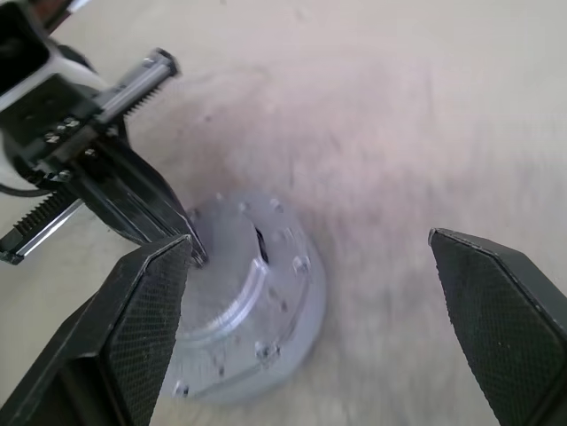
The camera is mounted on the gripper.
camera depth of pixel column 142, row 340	0.068 metres
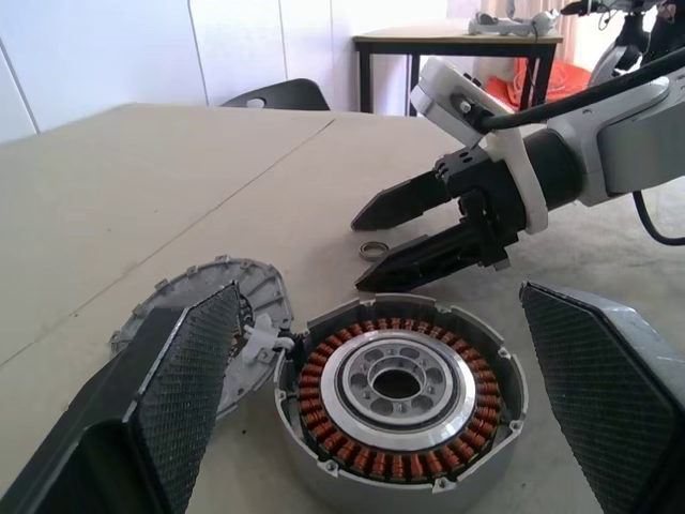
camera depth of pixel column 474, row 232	0.224 metres
